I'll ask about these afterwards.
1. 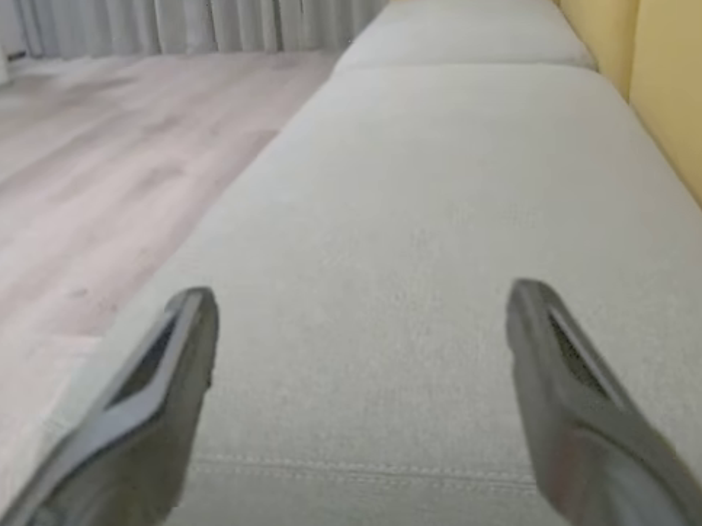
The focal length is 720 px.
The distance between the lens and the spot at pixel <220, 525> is 45.6 cm.
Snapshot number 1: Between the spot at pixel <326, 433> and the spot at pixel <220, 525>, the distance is 8.8 cm.
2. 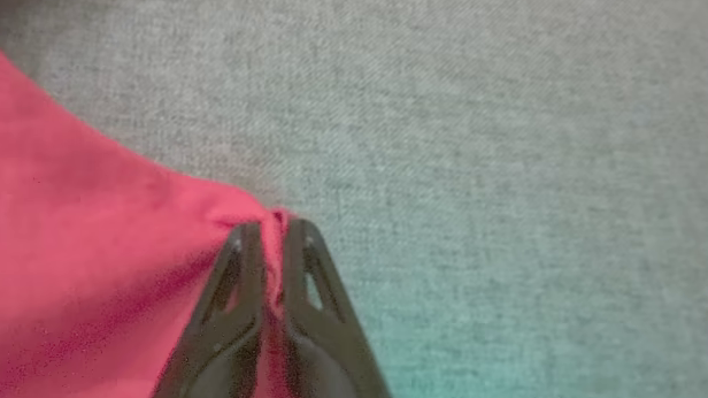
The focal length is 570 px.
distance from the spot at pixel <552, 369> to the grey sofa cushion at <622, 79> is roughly 8.1 cm
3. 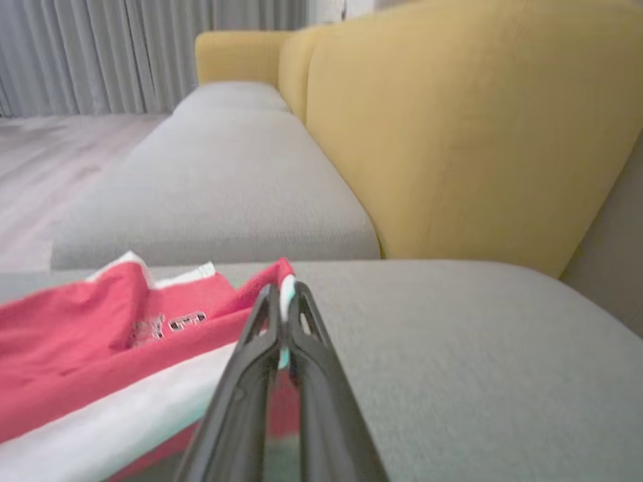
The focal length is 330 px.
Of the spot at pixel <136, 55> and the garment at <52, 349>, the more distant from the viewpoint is the spot at pixel <136, 55>.
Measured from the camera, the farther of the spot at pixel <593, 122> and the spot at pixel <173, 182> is the spot at pixel <173, 182>.
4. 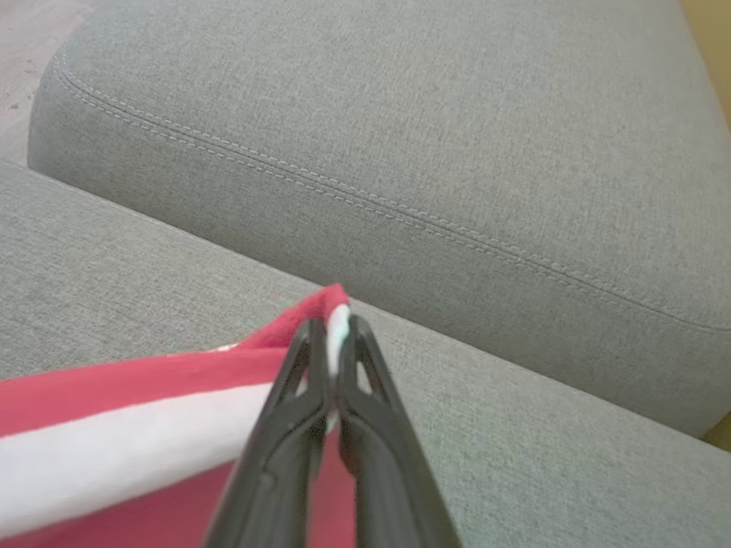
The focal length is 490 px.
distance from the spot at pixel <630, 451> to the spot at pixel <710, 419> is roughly 19.2 cm
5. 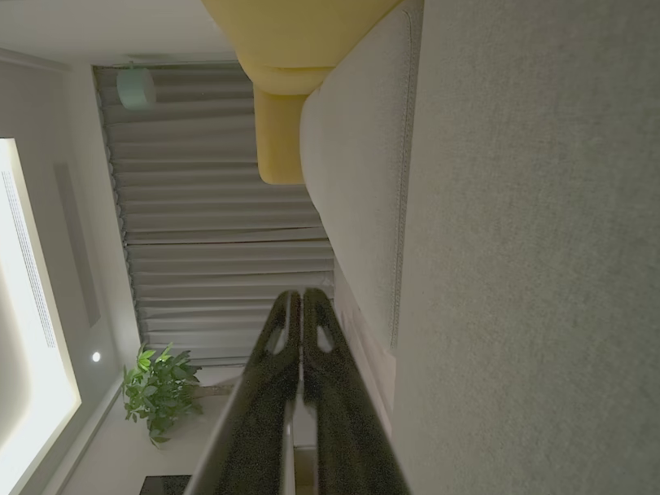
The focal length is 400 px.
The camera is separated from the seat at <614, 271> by 14.9 cm.
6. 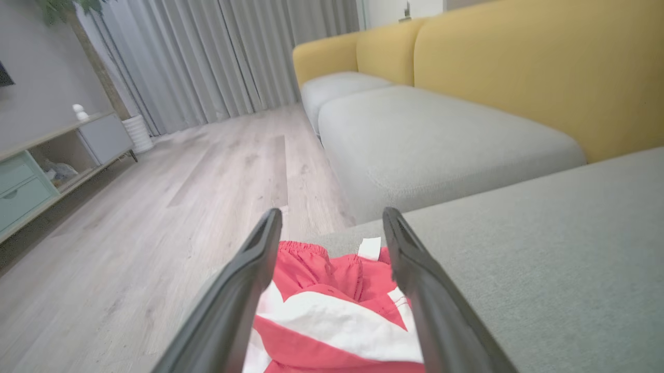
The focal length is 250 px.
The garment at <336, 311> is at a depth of 19.9 cm.
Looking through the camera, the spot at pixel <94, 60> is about 227.9 cm away.
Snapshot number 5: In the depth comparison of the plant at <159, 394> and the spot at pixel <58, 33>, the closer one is the spot at pixel <58, 33>.
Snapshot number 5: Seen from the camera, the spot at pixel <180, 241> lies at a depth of 382.1 cm.
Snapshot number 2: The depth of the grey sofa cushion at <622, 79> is 15.8 cm.
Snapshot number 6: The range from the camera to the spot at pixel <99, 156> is 196.2 cm.
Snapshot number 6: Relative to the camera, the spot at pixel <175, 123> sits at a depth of 331.5 cm.
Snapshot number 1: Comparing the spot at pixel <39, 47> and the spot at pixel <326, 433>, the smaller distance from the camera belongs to the spot at pixel <326, 433>.
